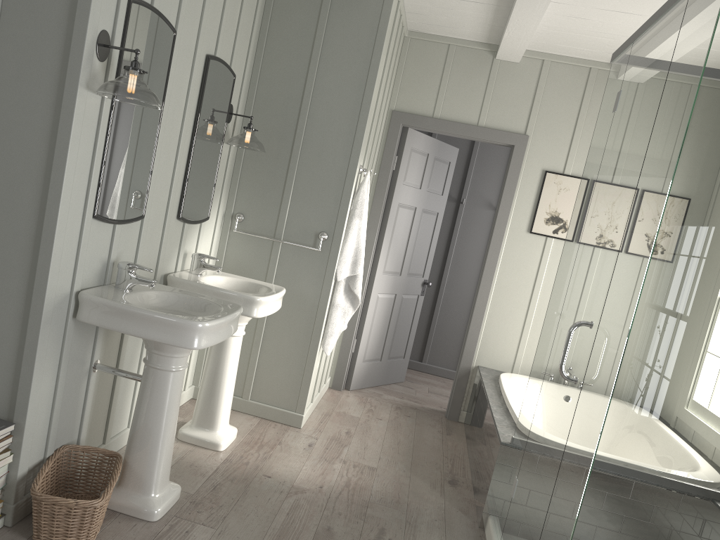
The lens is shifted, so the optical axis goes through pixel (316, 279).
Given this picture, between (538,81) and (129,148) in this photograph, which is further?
(538,81)

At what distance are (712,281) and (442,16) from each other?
117 inches

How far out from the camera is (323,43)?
146 inches

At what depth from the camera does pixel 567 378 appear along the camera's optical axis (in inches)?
86.3

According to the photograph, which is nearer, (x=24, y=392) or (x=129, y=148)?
(x=24, y=392)

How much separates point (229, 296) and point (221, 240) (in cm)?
89

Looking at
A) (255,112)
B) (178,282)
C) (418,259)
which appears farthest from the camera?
(418,259)

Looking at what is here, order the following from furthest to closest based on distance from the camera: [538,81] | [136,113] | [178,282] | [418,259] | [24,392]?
[418,259] > [538,81] > [178,282] > [136,113] > [24,392]

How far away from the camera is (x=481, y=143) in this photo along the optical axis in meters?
5.81

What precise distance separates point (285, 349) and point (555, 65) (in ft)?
9.13

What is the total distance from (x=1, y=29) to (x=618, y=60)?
248 centimetres

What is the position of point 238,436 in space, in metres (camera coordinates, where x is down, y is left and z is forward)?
(0.91, 0.45, 3.62)

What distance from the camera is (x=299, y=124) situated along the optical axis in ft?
12.4

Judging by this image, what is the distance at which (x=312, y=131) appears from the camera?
3.77m

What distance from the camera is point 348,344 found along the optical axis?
16.0 feet

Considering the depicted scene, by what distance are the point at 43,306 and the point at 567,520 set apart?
1.90 m

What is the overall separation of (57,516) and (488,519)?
2.01 m

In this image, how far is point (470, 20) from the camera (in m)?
4.07

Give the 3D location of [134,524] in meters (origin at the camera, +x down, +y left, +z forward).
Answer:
(0.99, 0.74, 2.52)

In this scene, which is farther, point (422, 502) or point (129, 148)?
point (422, 502)

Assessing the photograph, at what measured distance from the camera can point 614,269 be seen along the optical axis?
206cm

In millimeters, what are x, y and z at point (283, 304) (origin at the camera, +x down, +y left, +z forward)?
(153, 210, 3897)

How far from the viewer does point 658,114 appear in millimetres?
1983
